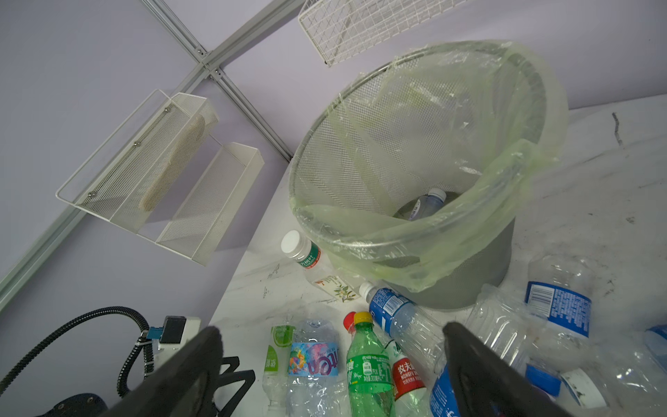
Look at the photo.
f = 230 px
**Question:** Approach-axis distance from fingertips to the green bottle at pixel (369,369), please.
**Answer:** 12.2 cm more.

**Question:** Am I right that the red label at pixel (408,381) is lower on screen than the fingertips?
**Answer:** Yes.

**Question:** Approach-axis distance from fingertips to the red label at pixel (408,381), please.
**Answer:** 12.0 cm more.

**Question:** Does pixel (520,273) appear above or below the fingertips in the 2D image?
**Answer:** In the 2D image, pixel (520,273) is above the fingertips.

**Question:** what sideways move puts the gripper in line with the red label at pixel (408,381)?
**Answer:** Best guess: 11.0 cm to the right.

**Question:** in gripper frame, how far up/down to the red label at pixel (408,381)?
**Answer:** Move 26.1 cm down.

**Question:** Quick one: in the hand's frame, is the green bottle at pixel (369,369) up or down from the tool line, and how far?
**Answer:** Move the gripper 23.9 cm down.

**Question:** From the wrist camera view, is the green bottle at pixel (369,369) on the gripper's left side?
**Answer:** No

